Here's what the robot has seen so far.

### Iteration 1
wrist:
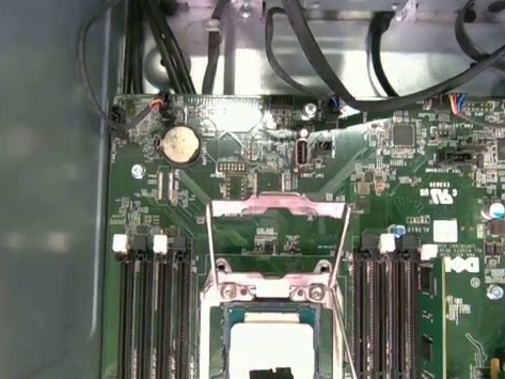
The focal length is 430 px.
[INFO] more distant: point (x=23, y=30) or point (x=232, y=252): Point (x=232, y=252)
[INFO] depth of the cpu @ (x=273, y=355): 0.212 metres

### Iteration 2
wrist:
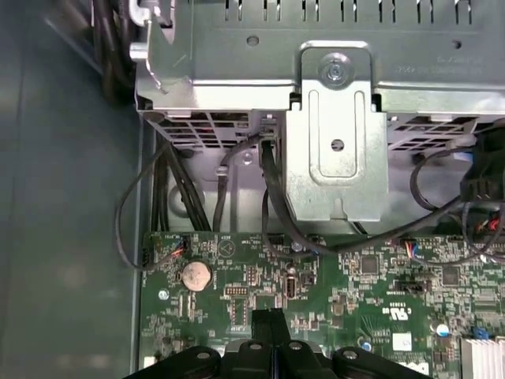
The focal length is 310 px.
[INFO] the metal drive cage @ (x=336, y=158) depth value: 0.147 metres
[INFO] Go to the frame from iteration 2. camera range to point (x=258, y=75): 0.151 metres

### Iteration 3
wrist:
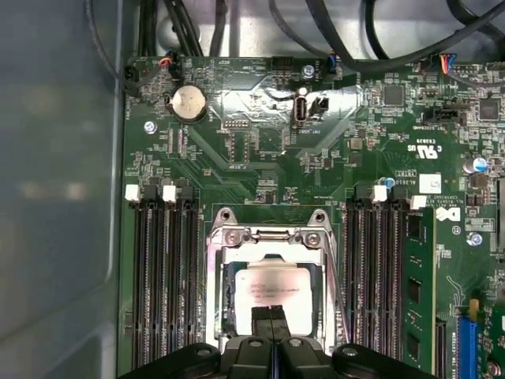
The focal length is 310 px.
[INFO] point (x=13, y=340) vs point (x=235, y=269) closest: Point (x=13, y=340)
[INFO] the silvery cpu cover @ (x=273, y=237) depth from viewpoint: 0.181 metres

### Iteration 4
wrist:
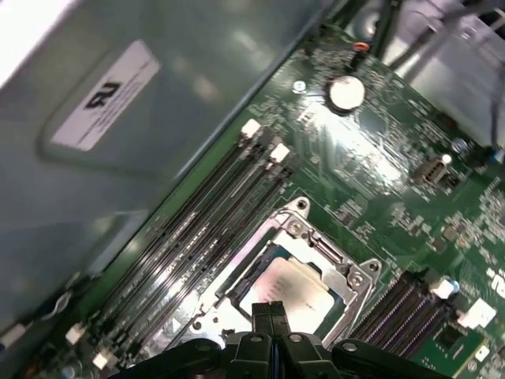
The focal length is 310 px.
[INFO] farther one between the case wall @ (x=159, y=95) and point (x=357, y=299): Point (x=357, y=299)
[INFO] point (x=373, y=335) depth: 0.180 metres
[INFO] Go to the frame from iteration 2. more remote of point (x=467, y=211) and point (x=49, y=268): Point (x=467, y=211)
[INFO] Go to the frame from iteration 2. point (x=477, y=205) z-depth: 0.228 metres
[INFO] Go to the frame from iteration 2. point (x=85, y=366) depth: 0.154 metres
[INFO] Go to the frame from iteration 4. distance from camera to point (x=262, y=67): 0.167 metres
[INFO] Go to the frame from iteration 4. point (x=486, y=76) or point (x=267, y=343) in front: Point (x=267, y=343)
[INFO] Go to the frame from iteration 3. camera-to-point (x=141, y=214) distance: 0.183 metres
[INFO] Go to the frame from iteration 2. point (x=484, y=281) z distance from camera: 0.222 metres
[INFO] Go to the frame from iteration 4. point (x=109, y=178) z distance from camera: 0.109 metres
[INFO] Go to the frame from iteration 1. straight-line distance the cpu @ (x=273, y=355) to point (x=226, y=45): 0.180 metres
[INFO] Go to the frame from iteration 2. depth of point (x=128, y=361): 0.208 metres
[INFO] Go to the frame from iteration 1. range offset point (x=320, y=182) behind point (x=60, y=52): 0.050 metres
